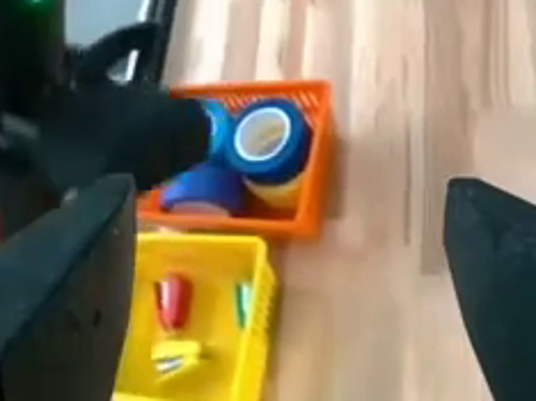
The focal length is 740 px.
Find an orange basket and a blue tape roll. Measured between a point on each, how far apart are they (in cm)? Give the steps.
Orange basket: pixel (308, 92), depth ≈ 54.4 cm
Blue tape roll: pixel (273, 131), depth ≈ 53.9 cm
Difference in the image plane ≈ 3.8 cm
Depth difference = 54.4 - 53.9 = 0.5 cm
Straight-line distance = √(difference in the image plane² + depth difference²) = √(3.8² + 0.5²) = 3.8 cm
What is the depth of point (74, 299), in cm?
7.5
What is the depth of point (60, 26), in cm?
29.8
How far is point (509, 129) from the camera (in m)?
0.510
